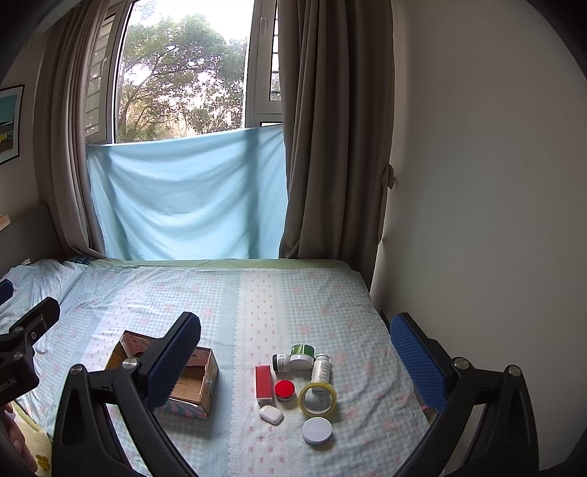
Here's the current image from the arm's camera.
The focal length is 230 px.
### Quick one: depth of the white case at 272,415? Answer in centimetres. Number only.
46.0

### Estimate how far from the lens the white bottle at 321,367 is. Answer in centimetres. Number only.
56.6

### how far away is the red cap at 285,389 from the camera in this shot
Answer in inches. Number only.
20.2

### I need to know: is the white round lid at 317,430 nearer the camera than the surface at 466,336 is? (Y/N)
Y.

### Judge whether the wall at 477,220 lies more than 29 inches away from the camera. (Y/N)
N.

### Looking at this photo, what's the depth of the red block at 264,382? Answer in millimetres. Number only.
528

